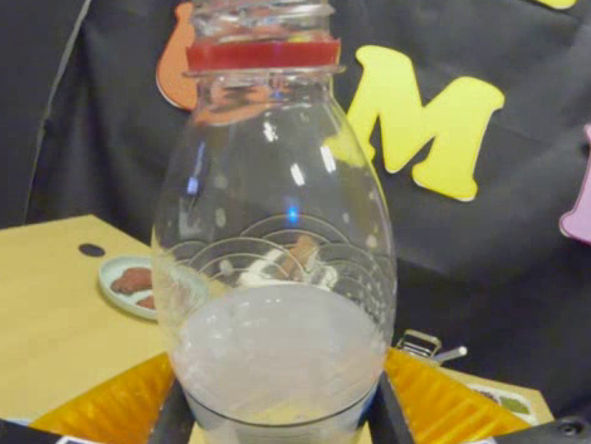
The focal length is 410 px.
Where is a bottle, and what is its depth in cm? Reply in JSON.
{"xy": [272, 229], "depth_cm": 8.3}
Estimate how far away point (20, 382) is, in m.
0.354
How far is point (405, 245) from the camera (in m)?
0.791
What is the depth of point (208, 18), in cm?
8.2
